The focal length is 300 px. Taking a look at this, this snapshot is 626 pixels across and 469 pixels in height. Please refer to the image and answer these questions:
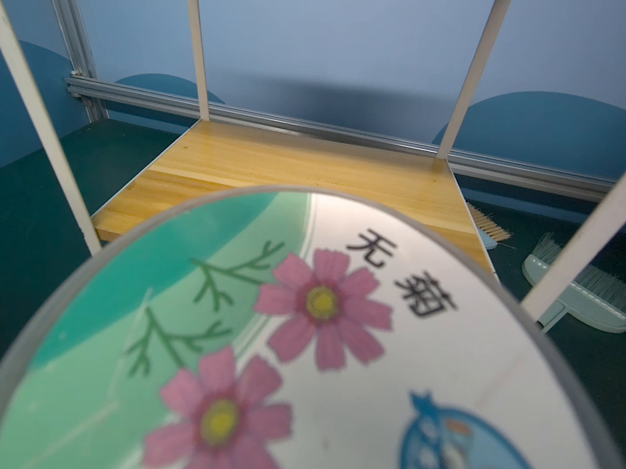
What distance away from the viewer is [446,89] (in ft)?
1.652

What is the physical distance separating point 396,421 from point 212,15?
2.071ft

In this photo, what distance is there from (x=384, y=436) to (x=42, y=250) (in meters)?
0.501

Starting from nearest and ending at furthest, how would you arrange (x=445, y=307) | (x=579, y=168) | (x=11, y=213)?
(x=445, y=307) → (x=11, y=213) → (x=579, y=168)

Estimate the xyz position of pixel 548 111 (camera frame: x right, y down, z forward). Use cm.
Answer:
(35.3, -17.7, 49.8)

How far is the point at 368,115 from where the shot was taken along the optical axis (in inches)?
21.59

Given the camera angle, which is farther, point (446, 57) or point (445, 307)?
point (446, 57)

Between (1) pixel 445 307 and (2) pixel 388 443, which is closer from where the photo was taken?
(2) pixel 388 443

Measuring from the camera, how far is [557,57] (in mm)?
457

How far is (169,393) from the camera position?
69 millimetres

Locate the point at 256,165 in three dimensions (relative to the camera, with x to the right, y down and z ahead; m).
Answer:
(-0.060, -0.067, 0.296)

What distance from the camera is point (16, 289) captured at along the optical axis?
32.3 cm

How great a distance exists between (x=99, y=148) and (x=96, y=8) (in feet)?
0.880

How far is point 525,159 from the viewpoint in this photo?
54.0 centimetres

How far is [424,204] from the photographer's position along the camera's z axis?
283 mm

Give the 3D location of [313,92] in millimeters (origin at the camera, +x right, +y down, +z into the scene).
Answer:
(-1, -249, 544)

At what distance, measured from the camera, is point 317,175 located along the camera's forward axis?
0.296 meters

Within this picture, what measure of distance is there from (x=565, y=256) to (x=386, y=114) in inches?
17.36

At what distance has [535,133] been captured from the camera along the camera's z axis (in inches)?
20.35

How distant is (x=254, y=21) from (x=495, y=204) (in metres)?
0.541

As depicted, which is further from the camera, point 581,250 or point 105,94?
point 105,94

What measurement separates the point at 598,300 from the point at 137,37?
2.860ft

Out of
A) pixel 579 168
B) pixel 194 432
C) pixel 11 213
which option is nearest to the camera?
pixel 194 432
